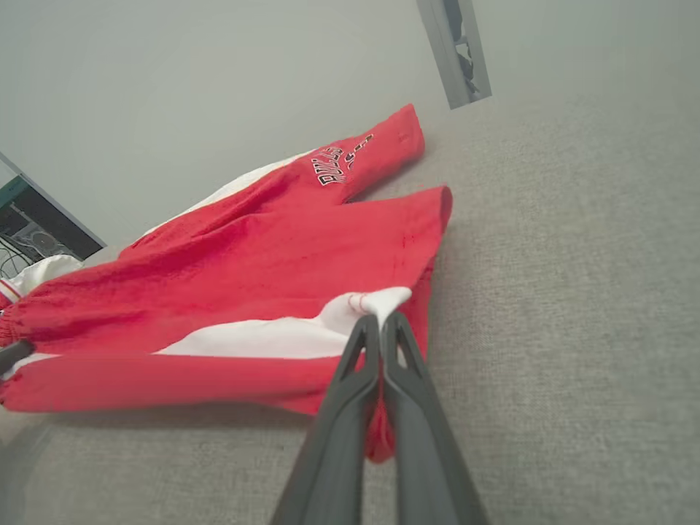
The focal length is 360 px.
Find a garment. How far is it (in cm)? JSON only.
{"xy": [203, 345], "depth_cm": 17.6}
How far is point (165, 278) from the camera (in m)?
0.239
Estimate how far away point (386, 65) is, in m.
0.579
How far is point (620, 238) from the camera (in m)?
0.148
